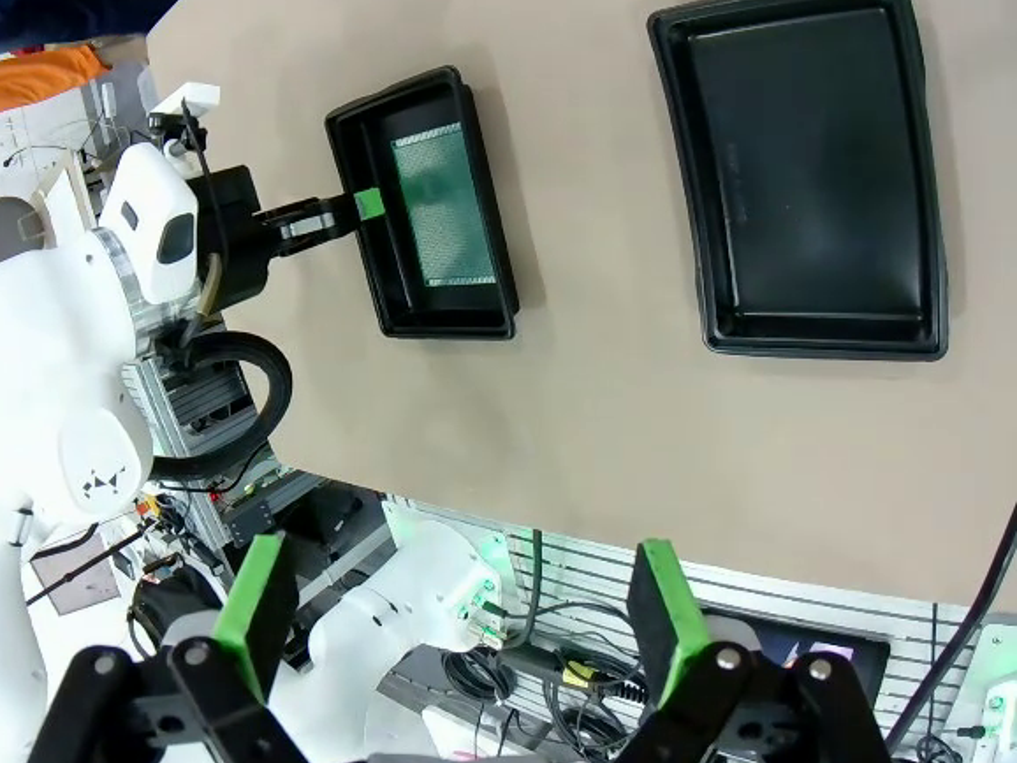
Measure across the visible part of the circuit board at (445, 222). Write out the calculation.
Real span ≈ 12.0 cm
Edges: (425, 133), (460, 286)
Apparent span = √((460 − 425)² + (286 − 133)²) = 157 px
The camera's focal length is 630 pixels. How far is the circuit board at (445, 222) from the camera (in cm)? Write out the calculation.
Distance = focal length × real span / apparent span = 630 × 12.0 / 157 = 48.2 cm
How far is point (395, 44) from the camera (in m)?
0.42
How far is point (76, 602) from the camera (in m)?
2.41
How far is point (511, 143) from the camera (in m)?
0.40
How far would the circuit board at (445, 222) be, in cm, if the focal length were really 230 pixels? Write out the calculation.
Distance = focal length × real span / apparent span = 230 × 12.0 / 157 = 17.6 cm
